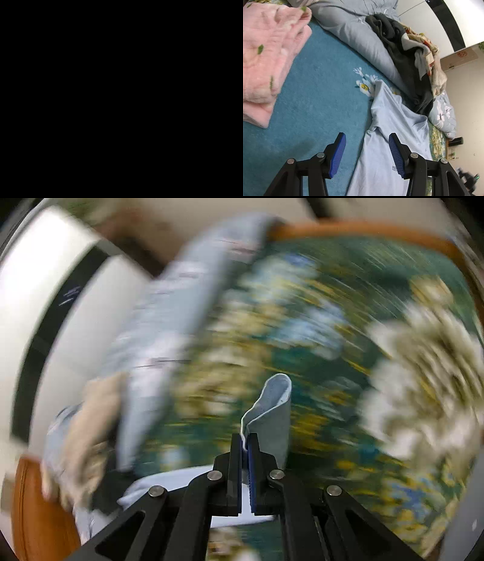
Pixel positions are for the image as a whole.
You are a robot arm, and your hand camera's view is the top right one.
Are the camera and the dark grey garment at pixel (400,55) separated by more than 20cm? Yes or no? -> yes
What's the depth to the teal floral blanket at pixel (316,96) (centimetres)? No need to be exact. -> Close to 19cm.
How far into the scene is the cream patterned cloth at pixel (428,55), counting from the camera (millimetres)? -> Approximately 277mm.
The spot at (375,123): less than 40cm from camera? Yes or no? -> yes
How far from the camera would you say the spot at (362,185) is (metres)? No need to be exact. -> Its depth is about 0.17m.
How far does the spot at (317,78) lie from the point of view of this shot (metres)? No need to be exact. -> I'd estimate 0.20m.
